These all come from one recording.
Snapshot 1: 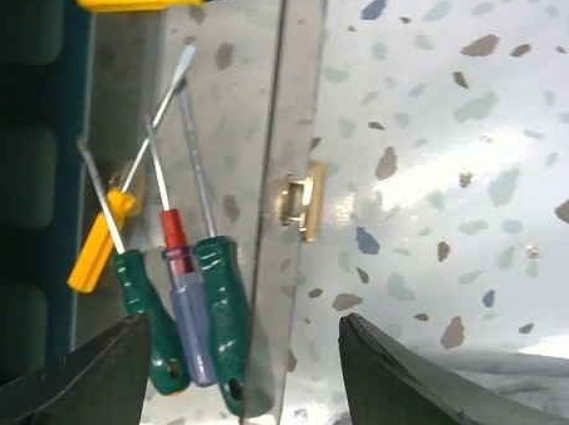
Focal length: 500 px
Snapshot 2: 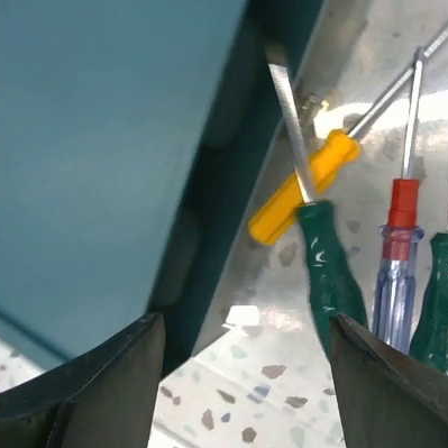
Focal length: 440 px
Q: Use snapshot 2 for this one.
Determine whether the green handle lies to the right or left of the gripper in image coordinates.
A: right
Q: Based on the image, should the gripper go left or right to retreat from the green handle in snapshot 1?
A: right
